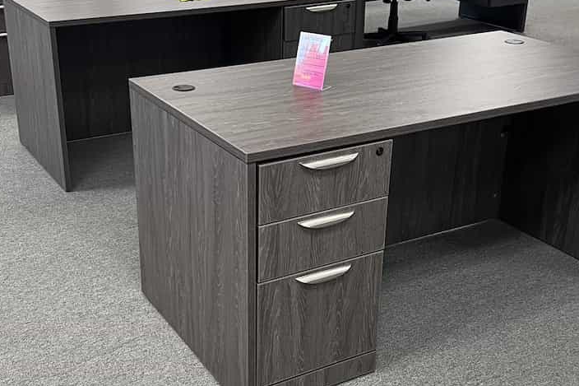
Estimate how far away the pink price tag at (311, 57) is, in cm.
223.0
